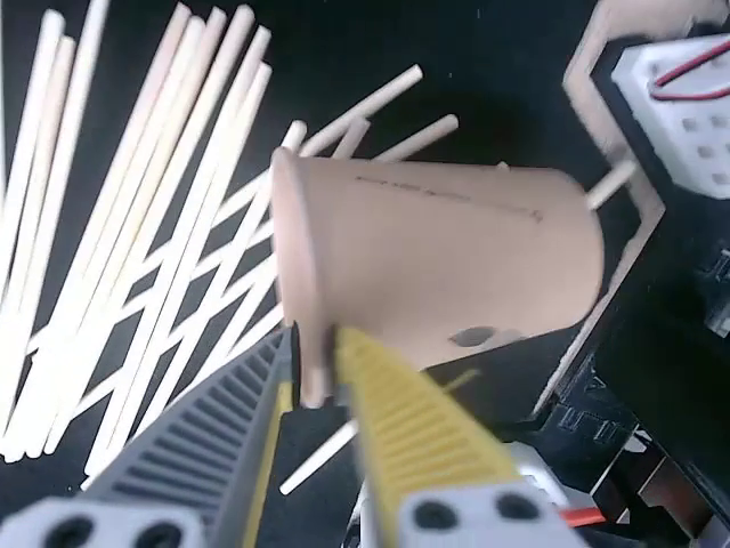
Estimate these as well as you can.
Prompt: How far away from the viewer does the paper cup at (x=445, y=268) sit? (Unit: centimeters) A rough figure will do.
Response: roughly 15 centimeters

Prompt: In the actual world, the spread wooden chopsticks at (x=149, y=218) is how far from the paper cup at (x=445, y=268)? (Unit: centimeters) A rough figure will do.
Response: roughly 12 centimeters

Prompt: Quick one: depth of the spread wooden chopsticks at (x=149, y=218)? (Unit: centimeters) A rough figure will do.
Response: roughly 21 centimeters

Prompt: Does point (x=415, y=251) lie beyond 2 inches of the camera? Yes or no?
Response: yes

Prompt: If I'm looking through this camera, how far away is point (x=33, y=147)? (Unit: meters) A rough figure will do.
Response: roughly 0.20 meters

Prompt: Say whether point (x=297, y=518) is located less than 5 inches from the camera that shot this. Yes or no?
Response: no

